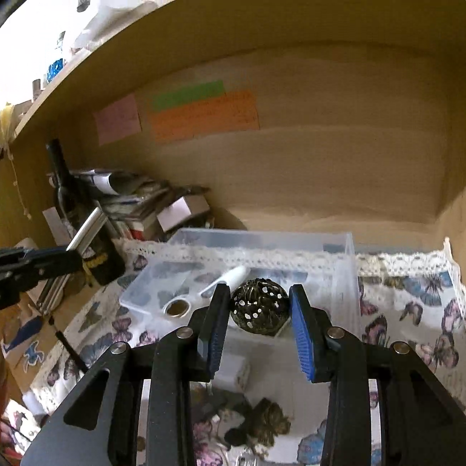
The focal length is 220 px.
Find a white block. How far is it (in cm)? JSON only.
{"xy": [233, 373], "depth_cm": 17.7}
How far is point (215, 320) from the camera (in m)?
0.086
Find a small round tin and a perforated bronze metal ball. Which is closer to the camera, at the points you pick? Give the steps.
Small round tin: at (177, 307), depth: about 24.9 cm
Perforated bronze metal ball: at (259, 307), depth: about 10.2 cm
Comparison: 10.2 < 24.9
Closer: perforated bronze metal ball
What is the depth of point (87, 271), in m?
0.380
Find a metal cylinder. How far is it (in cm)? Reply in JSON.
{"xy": [84, 229], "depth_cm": 13.9}
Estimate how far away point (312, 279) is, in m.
0.309
